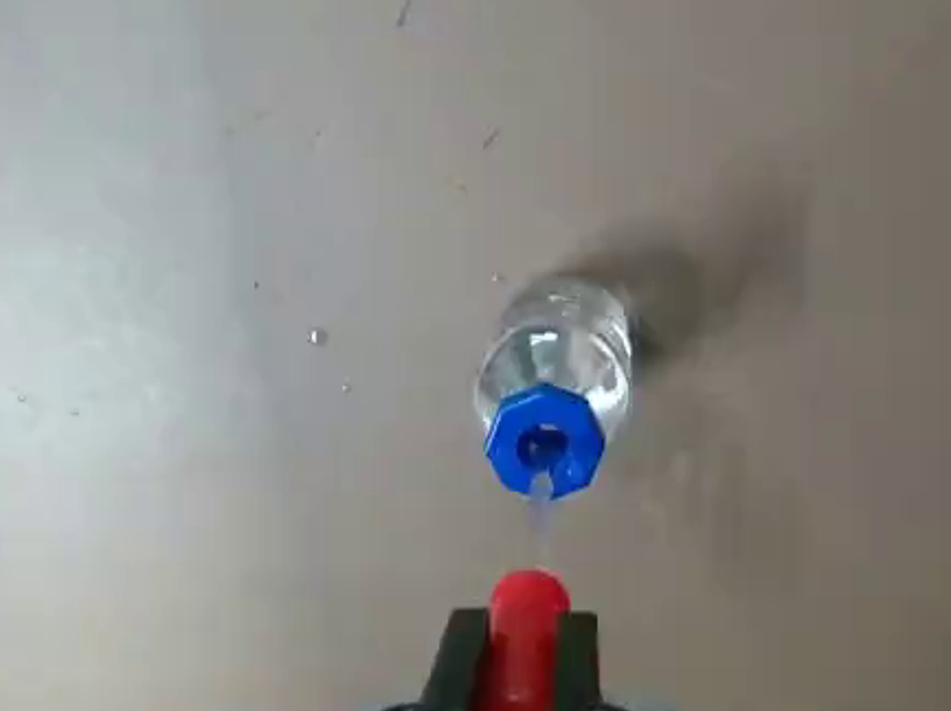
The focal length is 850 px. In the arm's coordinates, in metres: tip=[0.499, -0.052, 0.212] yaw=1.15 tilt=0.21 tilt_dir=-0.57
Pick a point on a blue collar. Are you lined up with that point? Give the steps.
Blue collar: at (541, 444)
Spot straight below the gripper: (527, 652)
Gap right in the image ≈ -0.005 m
Gap up in the image ≈ -0.009 m, ignoring height (the point only appears above the landing spot because of the viewpoint)
Image right, in the arm's axes = (cos(yaw), sin(yaw)) = (cos(1.15), sin(1.15)) = (0.408, 0.913)
Image up, in the arm's axes = (-sin(yaw), cos(yaw)) = (-0.913, 0.408)
Move = gap right × image right + gap up × image up = -0.005 × (0.408, 0.913) + (-0.009) × (-0.913, 0.408) = (0.006, -0.008) m
New position = tip + move = (0.499, -0.052) + (0.006, -0.008) = (0.505, -0.060) m
Distance to move = √(0.006² + (-0.008)²) = 0.010 m
Lined up (within 0.02 m)? 0.010 < 0.02, so yes
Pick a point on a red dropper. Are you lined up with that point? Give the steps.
Red dropper: at (521, 659)
Spot straight below the gripper: (527, 652)
Gap right in the image ≈ 0.000 m
Gap up in the image ≈ 0.009 m
Image right, in the arm's axes = (cos(yaw), sin(yaw)) = (cos(1.15), sin(1.15)) = (0.408, 0.913)
Image up, in the arm's axes = (-sin(yaw), cos(yaw)) = (-0.913, 0.408)
Move = gap right × image right + gap up × image up = 0.000 × (0.408, 0.913) + 0.009 × (-0.913, 0.408) = (-0.008, 0.004) m
New position = tip + move = (0.499, -0.052) + (-0.008, 0.004) = (0.491, -0.048) m
Distance to move = √((-0.008)² + 0.004²) = 0.009 m
Lined up (within 0.02 m)? 0.009 < 0.02, so yes
